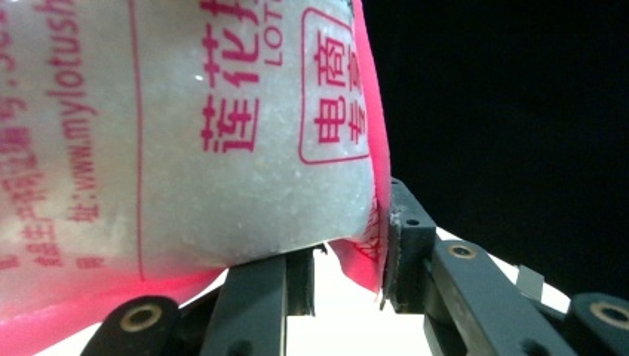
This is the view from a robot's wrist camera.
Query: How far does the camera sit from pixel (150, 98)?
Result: Approximately 5.2 centimeters.
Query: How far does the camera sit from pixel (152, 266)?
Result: Approximately 6.5 centimeters.
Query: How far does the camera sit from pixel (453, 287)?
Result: Approximately 6.3 centimeters.
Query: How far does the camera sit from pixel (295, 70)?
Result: Approximately 6.1 centimeters.
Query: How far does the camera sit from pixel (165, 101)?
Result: Approximately 5.3 centimeters.
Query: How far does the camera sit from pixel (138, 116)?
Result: Approximately 5.3 centimeters.
